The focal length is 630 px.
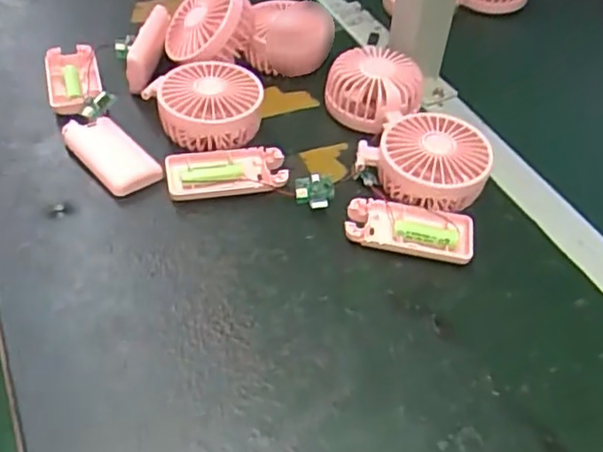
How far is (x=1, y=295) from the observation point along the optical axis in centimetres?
42.6

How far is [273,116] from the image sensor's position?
58.8cm

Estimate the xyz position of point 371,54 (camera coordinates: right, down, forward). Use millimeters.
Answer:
(66, -162, 598)

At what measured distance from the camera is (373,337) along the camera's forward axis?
0.42m

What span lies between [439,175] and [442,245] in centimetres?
5.6

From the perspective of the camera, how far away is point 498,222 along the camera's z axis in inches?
20.61

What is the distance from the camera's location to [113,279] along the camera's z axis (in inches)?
17.16

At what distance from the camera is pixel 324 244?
1.560 feet

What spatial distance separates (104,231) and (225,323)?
122mm

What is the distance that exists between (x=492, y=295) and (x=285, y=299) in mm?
153

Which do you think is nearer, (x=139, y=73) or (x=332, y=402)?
(x=332, y=402)

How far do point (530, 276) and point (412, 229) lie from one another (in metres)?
0.10

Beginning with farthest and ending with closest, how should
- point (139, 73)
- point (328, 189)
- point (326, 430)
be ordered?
point (139, 73)
point (328, 189)
point (326, 430)

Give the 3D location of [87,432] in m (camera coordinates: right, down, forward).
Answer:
(-0.123, 0.119, 0.362)

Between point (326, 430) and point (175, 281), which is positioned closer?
point (326, 430)

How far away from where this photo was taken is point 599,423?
0.39 meters

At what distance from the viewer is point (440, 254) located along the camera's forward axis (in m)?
0.47

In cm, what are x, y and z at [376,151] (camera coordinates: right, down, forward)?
(6.1, -6.0, 51.3)

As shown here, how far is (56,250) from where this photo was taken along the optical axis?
44.7cm

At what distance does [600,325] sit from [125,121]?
0.41 m

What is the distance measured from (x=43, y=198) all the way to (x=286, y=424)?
0.26 meters

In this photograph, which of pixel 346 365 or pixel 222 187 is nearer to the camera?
pixel 346 365

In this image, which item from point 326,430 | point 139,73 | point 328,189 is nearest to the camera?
point 326,430
